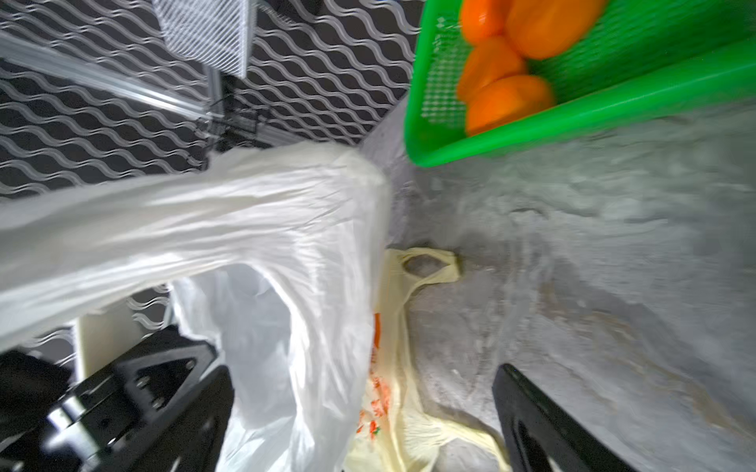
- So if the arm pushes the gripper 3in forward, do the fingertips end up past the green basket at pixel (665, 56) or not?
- no
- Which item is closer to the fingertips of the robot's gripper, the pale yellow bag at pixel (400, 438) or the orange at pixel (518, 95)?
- the orange
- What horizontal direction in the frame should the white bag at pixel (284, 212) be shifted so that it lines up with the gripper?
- right
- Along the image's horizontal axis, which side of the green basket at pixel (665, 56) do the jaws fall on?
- left
